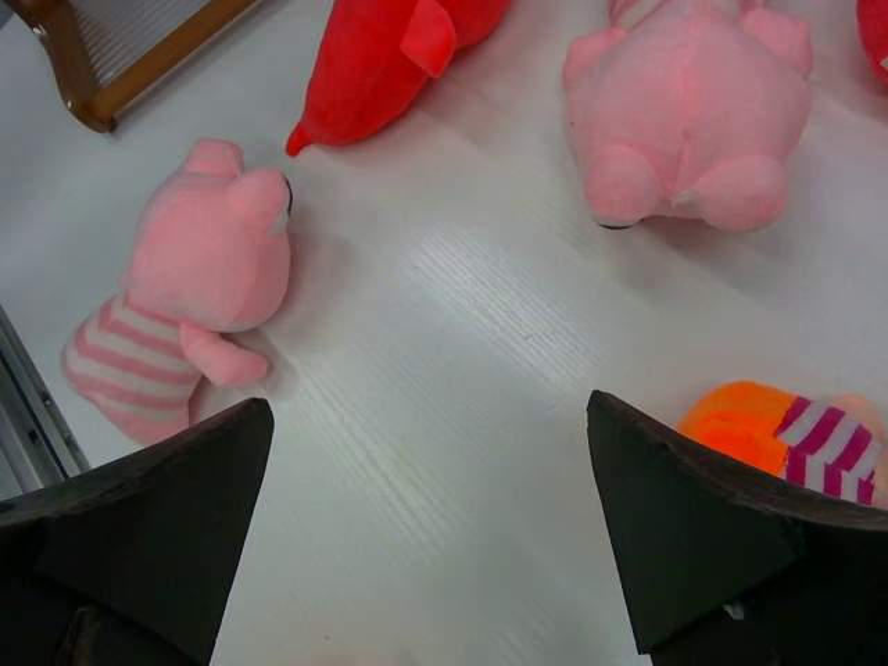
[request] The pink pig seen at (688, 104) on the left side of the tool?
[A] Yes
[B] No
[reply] B
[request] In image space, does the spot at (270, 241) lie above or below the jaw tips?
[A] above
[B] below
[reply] A
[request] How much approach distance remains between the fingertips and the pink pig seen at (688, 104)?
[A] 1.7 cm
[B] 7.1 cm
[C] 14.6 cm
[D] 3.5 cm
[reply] C
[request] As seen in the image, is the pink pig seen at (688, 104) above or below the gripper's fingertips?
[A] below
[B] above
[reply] B
